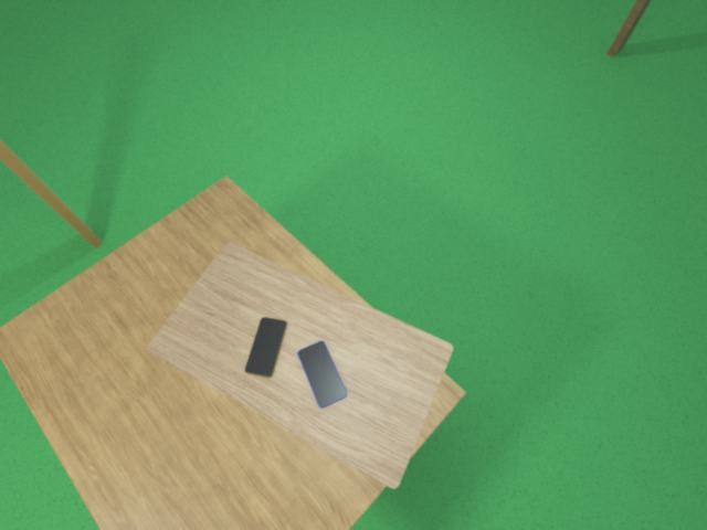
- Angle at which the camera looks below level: 61 degrees
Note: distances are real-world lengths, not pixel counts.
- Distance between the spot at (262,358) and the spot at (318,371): 14cm
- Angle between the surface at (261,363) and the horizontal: 0 degrees
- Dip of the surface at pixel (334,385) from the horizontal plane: 0 degrees
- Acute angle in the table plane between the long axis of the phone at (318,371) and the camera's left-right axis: 65 degrees
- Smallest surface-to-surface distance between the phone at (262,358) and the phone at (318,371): 4cm
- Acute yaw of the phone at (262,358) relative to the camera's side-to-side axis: 79 degrees
